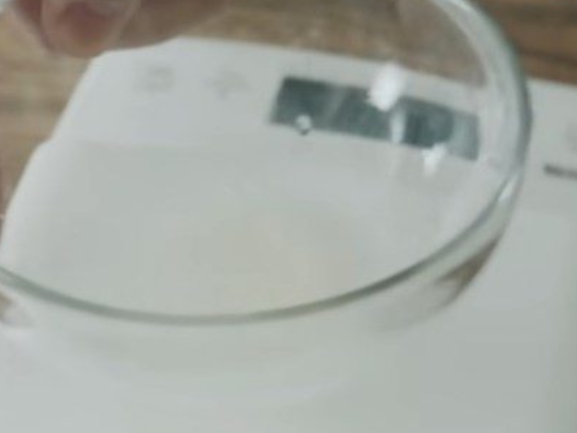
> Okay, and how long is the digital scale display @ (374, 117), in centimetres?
Approximately 4.5 cm.
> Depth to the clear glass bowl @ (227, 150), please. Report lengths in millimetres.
Approximately 528 mm.
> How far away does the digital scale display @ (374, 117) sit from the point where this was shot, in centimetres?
Approximately 52.6 cm.
